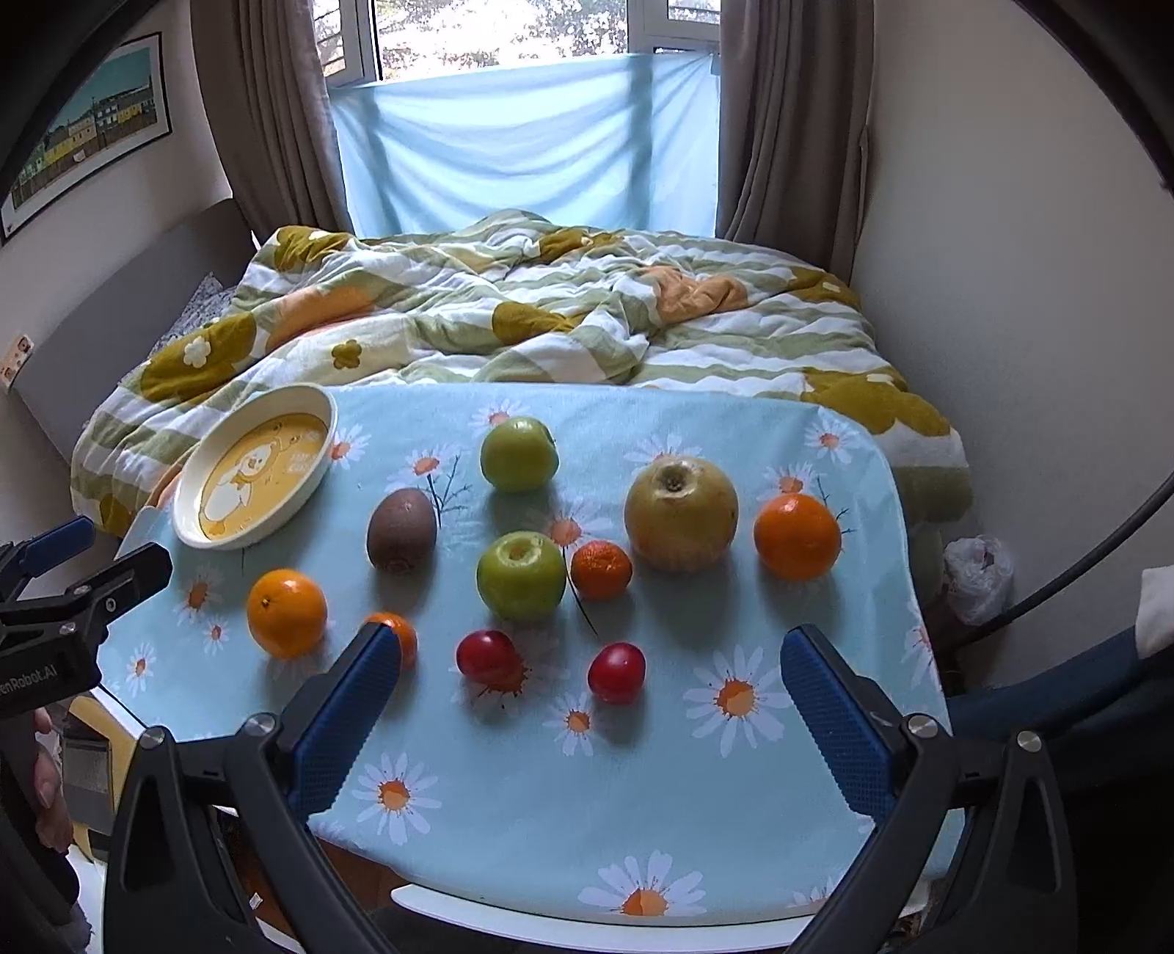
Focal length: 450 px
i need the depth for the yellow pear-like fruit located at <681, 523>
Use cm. From the lens, the yellow pear-like fruit located at <681, 523> is about 25.0 centimeters away.
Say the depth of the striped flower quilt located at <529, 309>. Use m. The z-distance from the camera to the striped flower quilt located at <529, 309> is 0.767 meters.
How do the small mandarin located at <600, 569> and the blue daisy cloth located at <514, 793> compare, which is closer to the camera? Comparing how far the small mandarin located at <600, 569> and the blue daisy cloth located at <514, 793> are from the camera, the nearer is the blue daisy cloth.
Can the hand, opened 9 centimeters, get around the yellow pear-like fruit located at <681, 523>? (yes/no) Yes
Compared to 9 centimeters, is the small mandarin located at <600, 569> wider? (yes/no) No
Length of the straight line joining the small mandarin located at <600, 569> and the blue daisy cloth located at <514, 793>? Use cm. As the crow flies, the small mandarin located at <600, 569> to the blue daisy cloth located at <514, 793> is 13.7 centimeters.
